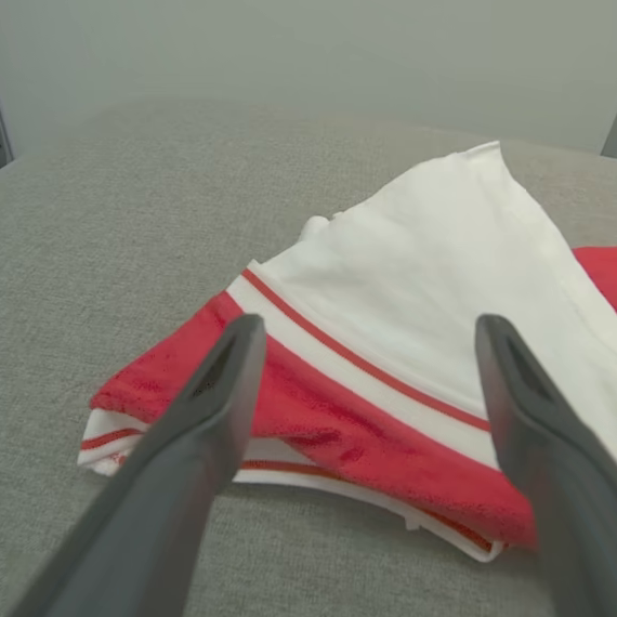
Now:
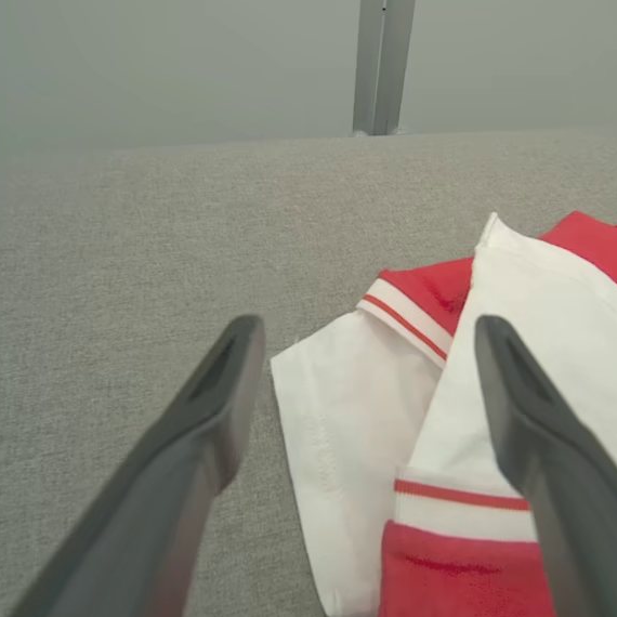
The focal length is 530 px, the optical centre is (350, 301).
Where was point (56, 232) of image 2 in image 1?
[394, 161]
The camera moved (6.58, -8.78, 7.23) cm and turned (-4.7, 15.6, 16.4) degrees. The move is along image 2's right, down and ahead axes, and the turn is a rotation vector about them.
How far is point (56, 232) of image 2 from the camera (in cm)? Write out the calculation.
In image 1: (394, 161)
Lens distortion: small
Corrected for the turn = (394, 161) rotated by (4.7, -15.6, -16.4) degrees = (199, 124)
Parallax in x = 199 − 56 = 143 px
Pixels from centre = 199 − 350 = -151 px
Depth = (focal length × move right − pixels from centre × move ahead) / parallax = (530 × 6.58 − (-151) × 7.23) / 143 = (3487.4 − (-1091.73)) / 143 = 4579.13 / 143 = 32.0 cm
